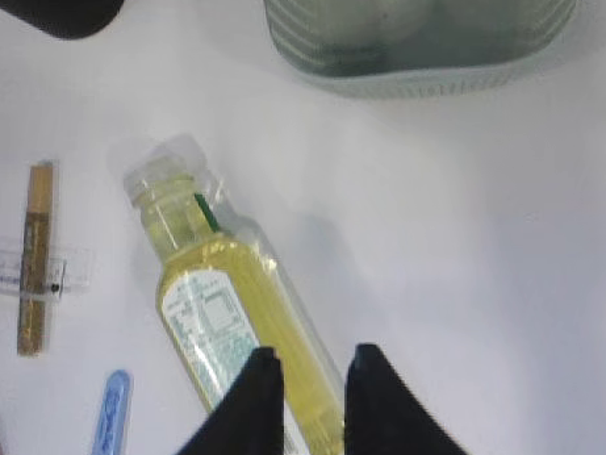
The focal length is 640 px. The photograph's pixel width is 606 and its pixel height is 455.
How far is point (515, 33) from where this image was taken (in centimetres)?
37.4

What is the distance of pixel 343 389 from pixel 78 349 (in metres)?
0.181

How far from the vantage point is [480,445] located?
1.220 feet

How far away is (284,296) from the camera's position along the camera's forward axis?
40.1 centimetres

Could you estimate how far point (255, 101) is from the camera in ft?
1.358

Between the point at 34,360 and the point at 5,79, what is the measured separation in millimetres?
195

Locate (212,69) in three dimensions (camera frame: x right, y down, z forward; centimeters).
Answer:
(-5.9, -10.3, 42.2)

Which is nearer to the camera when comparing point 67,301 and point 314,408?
point 314,408

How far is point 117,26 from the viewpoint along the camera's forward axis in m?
0.440

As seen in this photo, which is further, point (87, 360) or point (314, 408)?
point (87, 360)

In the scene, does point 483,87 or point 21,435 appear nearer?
point 483,87

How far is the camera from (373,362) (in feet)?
0.353

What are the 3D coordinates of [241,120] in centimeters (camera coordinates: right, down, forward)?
(-4.0, -6.9, 41.6)

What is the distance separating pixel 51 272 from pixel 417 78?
0.278m

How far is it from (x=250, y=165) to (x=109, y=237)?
10.8 centimetres

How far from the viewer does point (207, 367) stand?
34.8cm

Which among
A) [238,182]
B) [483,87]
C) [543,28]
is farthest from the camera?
[238,182]

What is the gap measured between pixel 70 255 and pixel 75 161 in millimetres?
64

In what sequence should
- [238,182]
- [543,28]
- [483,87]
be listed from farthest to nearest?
[238,182] > [483,87] > [543,28]

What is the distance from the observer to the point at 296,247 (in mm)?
403

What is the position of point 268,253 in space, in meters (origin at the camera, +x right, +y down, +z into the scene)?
(-0.022, 0.016, 0.408)

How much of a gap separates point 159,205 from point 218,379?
0.105m

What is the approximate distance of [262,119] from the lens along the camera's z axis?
16.24 inches
